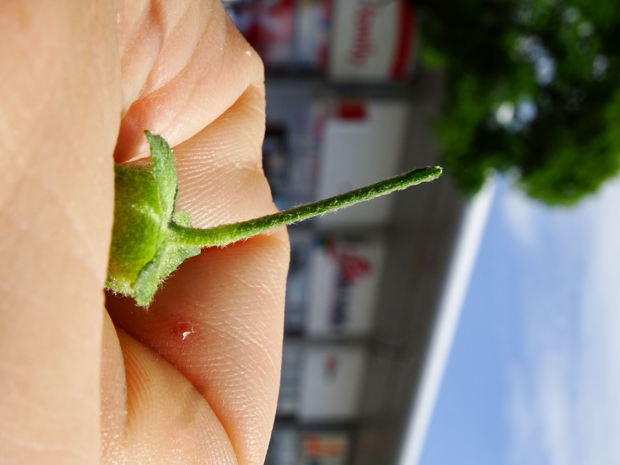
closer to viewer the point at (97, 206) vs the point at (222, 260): point at (97, 206)
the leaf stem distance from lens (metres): 0.074
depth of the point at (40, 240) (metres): 0.058
